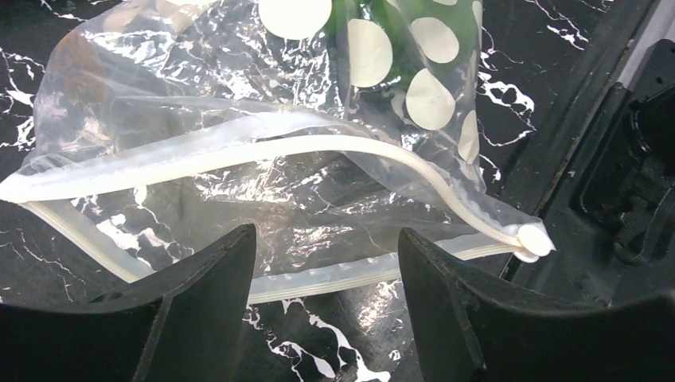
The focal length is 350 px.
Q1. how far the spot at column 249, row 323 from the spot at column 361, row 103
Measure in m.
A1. ~0.139 m

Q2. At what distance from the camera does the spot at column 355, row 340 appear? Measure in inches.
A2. About 8.0 in.

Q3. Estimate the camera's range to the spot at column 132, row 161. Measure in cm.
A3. Around 11.0 cm.

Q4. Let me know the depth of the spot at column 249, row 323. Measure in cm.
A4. Around 19.9 cm.

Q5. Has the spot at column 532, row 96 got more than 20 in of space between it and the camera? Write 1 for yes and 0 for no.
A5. 0

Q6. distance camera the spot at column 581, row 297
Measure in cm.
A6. Approximately 23.1 cm.

